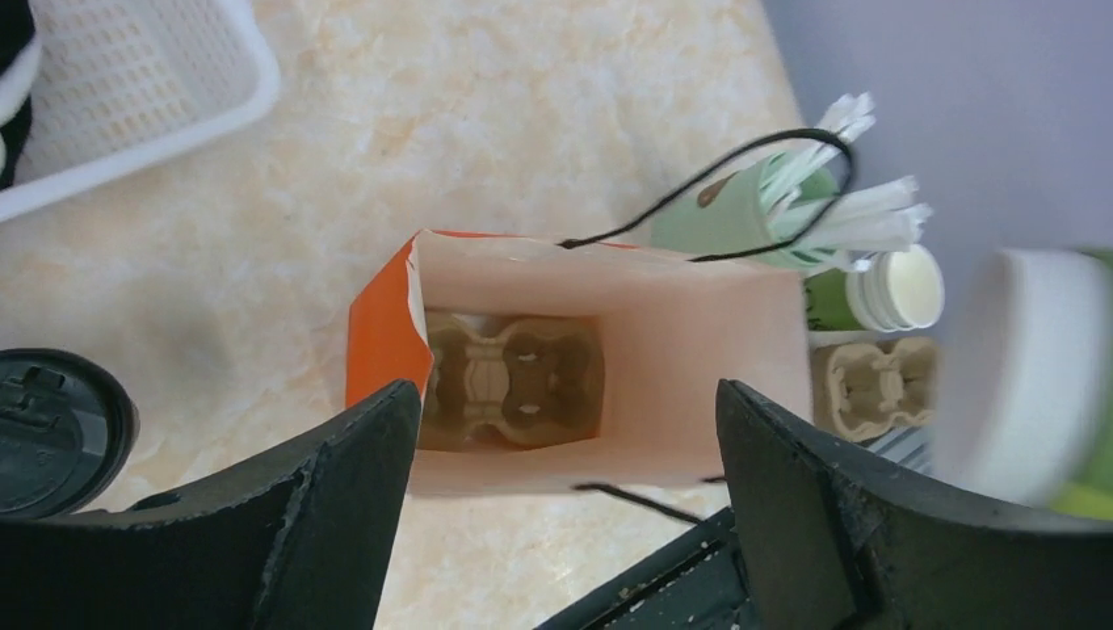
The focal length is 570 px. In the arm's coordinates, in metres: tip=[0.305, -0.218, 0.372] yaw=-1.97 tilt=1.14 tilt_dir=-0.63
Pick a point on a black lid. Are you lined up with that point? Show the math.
Black lid: at (67, 410)
Going straight down, the gripper lands at: (370, 421)
Error right in the image ≈ -0.164 m
Error up in the image ≈ 0.000 m
Image right, in the arm's axes = (cos(yaw), sin(yaw)) = (cos(-1.97), sin(-1.97)) = (-0.389, -0.921)
Image up, in the arm's axes = (-sin(yaw), cos(yaw)) = (0.921, -0.389)
Move = error right × image right + error up × image up = -0.164 × (-0.389, -0.921) + 0.000 × (0.921, -0.389) = (0.064, 0.151) m
Target = tip + move = (0.305, -0.218) + (0.064, 0.151) = (0.369, -0.067) m
Length of the move = √(0.064² + 0.151²) = 0.164 m
Lined up (within 0.02 m)? 0.164 ≥ 0.02, so no
